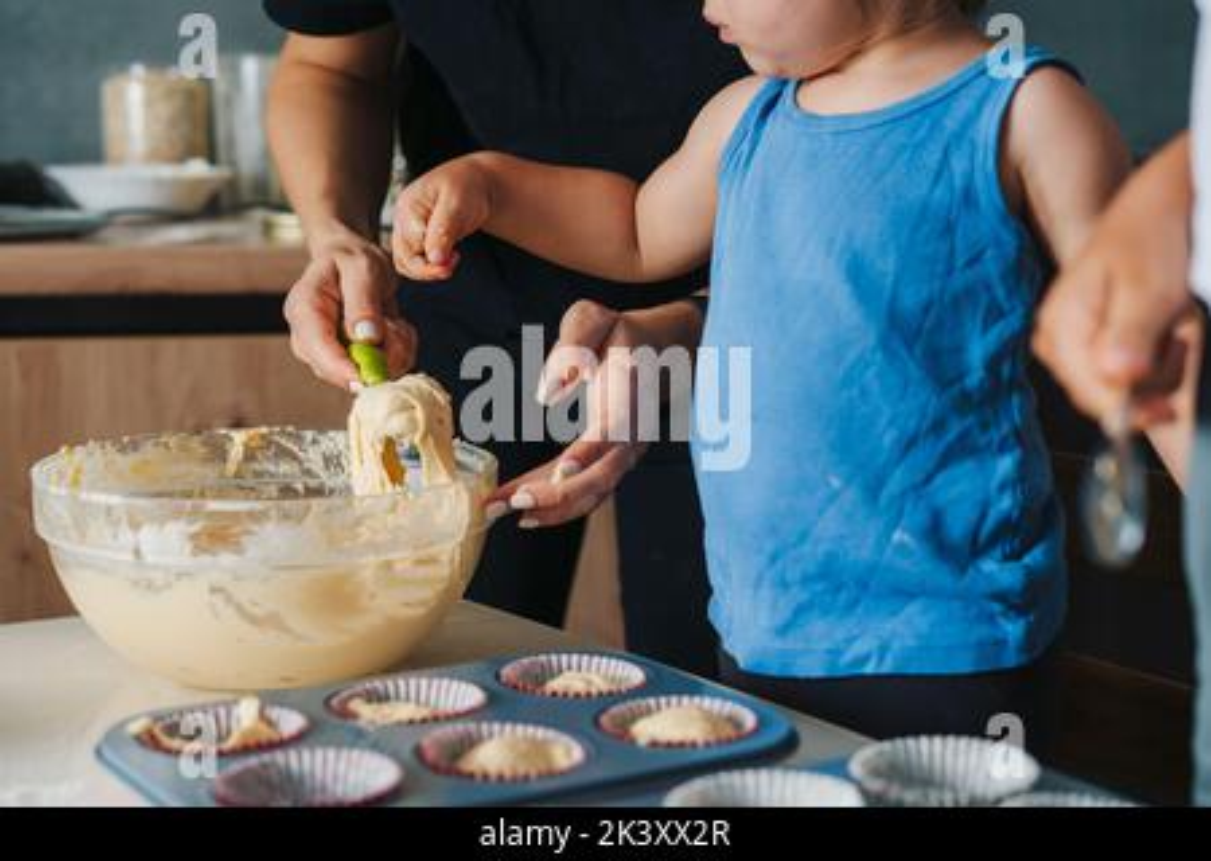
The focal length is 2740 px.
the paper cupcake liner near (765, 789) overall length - 0.07 m
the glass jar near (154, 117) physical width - 0.11 m
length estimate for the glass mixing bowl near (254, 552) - 0.20 m
